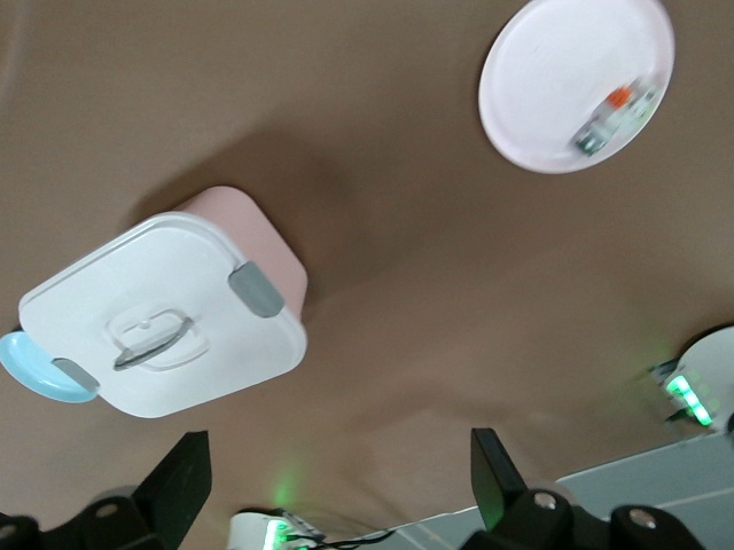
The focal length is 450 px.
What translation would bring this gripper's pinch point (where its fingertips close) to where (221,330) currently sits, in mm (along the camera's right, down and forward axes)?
(-159, 2, 345)

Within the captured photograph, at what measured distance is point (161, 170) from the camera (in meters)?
0.572

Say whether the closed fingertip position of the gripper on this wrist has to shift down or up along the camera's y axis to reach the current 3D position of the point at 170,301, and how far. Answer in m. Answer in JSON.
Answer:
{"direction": "up", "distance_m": 0.032}

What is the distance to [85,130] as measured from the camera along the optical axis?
1.804 ft

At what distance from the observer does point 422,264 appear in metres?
0.613

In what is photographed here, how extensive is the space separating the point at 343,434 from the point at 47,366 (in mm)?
566

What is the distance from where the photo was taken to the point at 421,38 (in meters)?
0.454

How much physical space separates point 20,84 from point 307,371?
555 mm

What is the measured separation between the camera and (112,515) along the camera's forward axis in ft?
0.335

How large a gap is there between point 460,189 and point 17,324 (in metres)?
0.788

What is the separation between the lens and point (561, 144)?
1.619 feet

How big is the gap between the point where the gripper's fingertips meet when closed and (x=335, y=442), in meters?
0.759

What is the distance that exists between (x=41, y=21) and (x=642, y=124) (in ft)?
2.153

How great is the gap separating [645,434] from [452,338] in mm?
404

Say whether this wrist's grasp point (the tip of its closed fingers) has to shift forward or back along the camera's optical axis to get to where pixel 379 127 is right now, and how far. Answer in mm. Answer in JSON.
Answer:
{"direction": "forward", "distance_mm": 348}

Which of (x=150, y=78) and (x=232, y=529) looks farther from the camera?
(x=232, y=529)

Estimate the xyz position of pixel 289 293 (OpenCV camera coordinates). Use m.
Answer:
(-0.097, 0.021, 0.540)

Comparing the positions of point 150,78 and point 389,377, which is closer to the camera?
point 150,78

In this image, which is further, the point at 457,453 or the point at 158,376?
the point at 457,453

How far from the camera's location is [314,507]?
1.027 metres

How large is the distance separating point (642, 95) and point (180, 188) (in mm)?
545

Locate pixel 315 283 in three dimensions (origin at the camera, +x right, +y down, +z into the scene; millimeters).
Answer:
(-78, 10, 652)

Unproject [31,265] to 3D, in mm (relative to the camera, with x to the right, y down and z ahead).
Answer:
(-529, -18, 688)

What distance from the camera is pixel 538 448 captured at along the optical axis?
0.817 meters

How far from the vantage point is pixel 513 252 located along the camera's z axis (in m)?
0.587

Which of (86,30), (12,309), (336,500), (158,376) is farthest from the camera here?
(336,500)

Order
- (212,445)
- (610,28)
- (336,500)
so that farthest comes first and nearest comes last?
(336,500)
(212,445)
(610,28)
